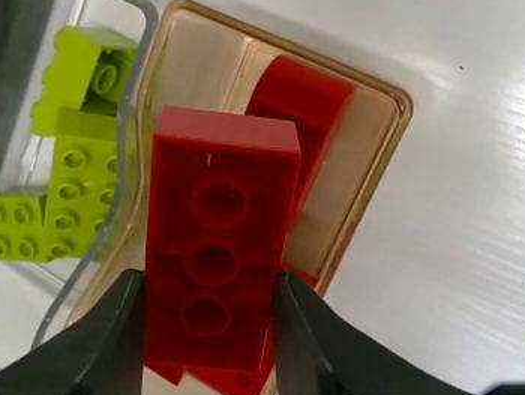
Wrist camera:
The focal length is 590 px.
1. Turned upside down by a half turn, would the image show the green brick @ column 87, row 74 in its right half?
yes
2. To move the green lego @ column 81, row 188 farther from the middle of the picture, which way would it have to go, right or left?
left
3. If a hook dragged the green lego @ column 81, row 188 horizontally until it reached the nearer side edge of the picture, would it move left or right?
left
